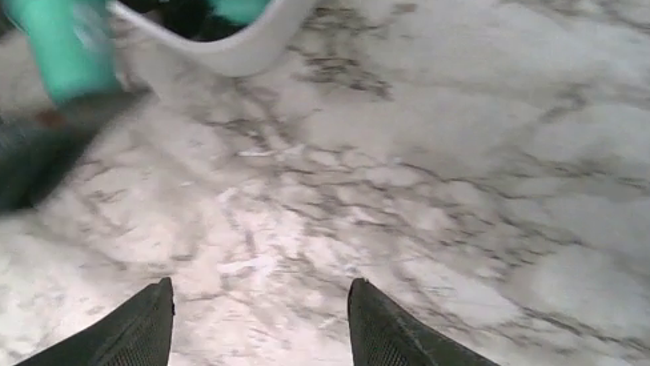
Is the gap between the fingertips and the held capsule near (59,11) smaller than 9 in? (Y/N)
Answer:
Y
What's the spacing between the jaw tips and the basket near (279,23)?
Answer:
9.8 in
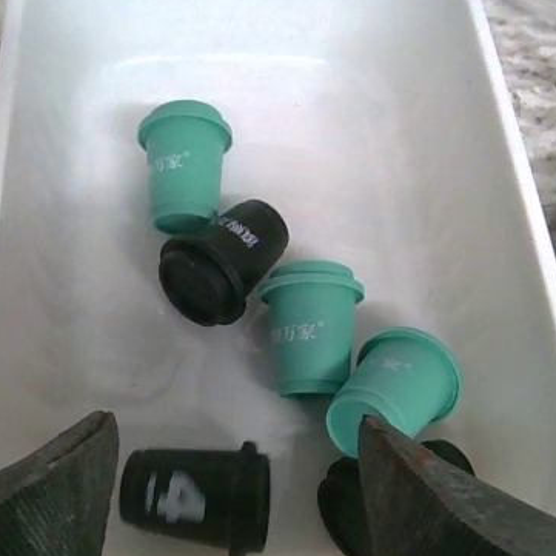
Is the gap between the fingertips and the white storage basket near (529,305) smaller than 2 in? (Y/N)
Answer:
N
